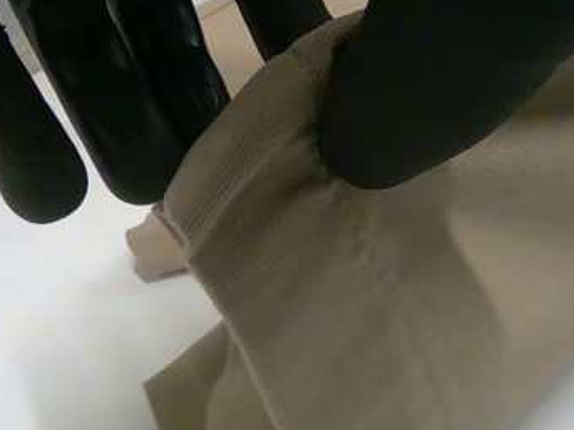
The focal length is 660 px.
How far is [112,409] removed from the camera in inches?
9.18

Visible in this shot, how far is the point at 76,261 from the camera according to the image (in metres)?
0.320

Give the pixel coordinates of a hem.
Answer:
[260, 236]

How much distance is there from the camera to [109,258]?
31.0cm

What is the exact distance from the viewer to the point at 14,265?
13.39 inches

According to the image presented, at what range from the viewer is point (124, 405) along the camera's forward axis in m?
0.232

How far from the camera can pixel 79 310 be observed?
286mm
